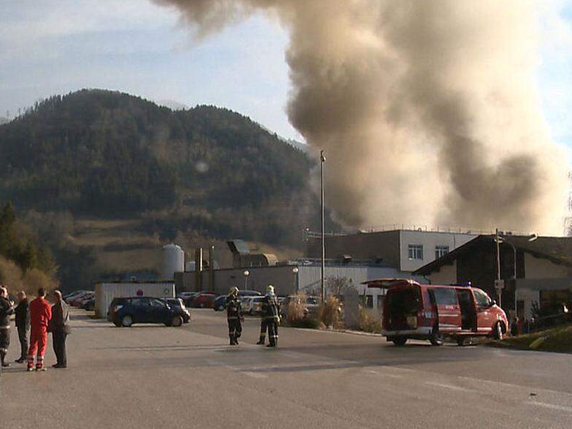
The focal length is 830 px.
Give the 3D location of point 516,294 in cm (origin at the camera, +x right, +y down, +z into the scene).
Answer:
(1199, 420, 4448)

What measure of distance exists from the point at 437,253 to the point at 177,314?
4514cm

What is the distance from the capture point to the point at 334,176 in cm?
5811

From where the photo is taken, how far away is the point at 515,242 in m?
49.7

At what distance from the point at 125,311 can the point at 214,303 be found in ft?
88.7

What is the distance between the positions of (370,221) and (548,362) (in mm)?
59748

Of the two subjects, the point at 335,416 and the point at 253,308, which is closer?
the point at 335,416

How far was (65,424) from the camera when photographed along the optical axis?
30.2 feet

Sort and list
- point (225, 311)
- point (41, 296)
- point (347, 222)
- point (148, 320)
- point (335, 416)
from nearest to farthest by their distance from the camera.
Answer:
point (335, 416) < point (41, 296) < point (148, 320) < point (225, 311) < point (347, 222)

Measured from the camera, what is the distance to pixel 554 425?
29.7ft

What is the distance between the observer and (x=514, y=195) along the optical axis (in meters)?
64.4

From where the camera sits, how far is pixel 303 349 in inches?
866

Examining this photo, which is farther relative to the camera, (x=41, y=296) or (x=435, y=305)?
(x=435, y=305)

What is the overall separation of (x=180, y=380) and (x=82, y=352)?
24.8ft

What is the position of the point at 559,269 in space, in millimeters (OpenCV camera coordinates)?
(15188, 3096, 47717)

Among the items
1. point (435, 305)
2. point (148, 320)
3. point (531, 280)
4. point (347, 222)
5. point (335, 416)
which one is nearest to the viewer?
point (335, 416)

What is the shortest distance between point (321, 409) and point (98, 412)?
2758 millimetres

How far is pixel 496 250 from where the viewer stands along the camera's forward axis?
47.5 m

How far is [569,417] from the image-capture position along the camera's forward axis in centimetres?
968

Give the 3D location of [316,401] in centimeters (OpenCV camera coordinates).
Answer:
(40, 249, 1115)

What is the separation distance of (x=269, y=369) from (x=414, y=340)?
37.5ft

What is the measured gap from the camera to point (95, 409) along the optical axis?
34.2ft

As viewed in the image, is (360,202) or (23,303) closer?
(23,303)
